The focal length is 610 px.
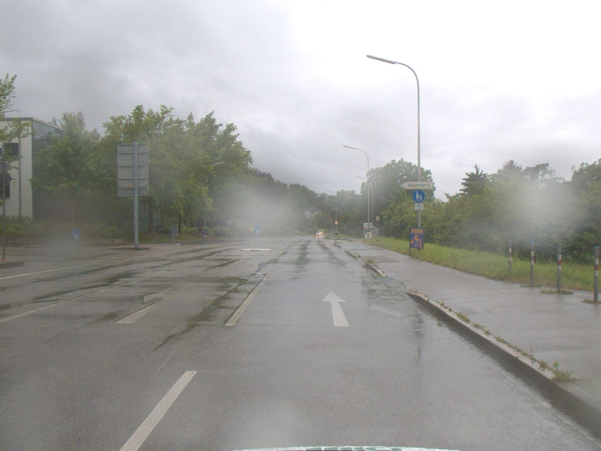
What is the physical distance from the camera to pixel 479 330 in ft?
27.4

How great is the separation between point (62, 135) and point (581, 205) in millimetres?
44861

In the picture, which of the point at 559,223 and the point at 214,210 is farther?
the point at 214,210

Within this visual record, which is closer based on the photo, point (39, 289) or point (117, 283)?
point (39, 289)

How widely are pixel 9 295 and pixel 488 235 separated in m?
45.4

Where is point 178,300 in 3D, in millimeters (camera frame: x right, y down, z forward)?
(-2482, 1448, 12436)

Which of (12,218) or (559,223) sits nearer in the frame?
(12,218)

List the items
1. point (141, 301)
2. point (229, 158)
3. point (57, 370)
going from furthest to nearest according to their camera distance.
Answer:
point (229, 158) → point (141, 301) → point (57, 370)

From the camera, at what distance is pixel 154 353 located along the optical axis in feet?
24.2

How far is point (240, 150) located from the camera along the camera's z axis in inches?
3157

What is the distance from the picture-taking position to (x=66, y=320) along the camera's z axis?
9791mm

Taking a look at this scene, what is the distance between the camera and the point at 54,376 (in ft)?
20.2

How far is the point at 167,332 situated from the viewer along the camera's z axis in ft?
29.0

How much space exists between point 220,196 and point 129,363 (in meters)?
74.2

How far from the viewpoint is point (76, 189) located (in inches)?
1883

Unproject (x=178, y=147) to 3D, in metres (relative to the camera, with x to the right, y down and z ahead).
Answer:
(-11.23, -6.85, 56.29)

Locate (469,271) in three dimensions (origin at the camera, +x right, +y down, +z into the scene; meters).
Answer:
(4.91, 1.28, 17.46)

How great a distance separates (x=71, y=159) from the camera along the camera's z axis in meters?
48.1

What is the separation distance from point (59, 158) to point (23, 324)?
4236 cm

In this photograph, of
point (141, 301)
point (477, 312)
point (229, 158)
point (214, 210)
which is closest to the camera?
point (477, 312)

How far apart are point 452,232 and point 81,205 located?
113 feet

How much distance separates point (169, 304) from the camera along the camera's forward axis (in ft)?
38.2

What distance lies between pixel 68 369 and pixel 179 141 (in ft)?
176
